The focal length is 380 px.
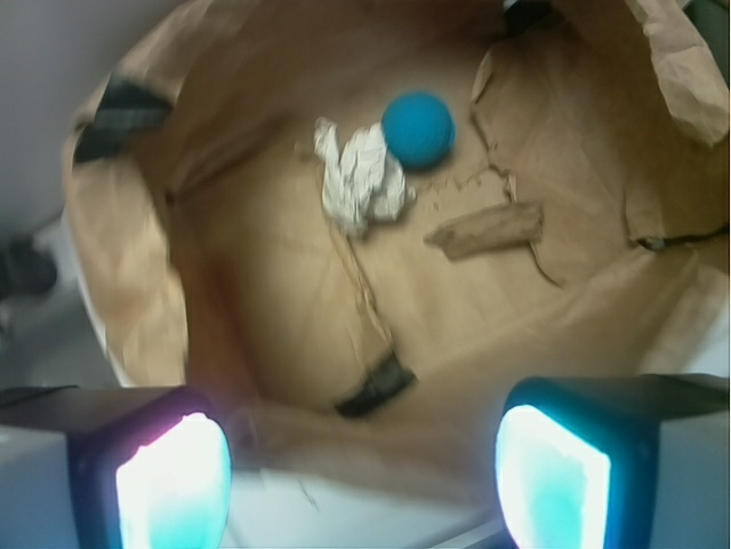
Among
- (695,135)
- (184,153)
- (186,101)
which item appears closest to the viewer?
(695,135)

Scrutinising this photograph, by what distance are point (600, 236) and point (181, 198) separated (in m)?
0.26

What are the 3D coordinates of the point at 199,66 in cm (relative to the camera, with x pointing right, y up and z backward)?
(-6.3, 9.1, -15.5)

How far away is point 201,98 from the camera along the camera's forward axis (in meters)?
0.19

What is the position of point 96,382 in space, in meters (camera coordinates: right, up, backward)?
(-0.178, -0.073, -0.257)

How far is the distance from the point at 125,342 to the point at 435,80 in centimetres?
22.2

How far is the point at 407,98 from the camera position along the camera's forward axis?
0.661 ft

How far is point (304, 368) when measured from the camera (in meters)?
0.23

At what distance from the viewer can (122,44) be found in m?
0.21

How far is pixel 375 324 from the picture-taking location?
0.20m

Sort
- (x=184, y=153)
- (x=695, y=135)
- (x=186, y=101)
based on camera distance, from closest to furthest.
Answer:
(x=695, y=135) → (x=186, y=101) → (x=184, y=153)

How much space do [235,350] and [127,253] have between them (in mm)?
118

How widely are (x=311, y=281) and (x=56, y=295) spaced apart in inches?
7.58

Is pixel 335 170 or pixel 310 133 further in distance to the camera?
pixel 310 133

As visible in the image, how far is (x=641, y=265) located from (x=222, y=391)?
245 mm

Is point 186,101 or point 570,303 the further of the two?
point 570,303

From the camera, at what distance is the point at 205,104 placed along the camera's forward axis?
0.643 ft

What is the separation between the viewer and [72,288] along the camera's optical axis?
26.1cm

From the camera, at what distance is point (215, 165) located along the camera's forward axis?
0.23 m

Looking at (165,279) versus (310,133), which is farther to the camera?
(310,133)

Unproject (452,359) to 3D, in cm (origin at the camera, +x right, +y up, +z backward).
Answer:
(6.3, -4.7, -22.3)

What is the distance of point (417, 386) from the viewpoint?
22.3cm

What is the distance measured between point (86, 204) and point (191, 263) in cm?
10.8
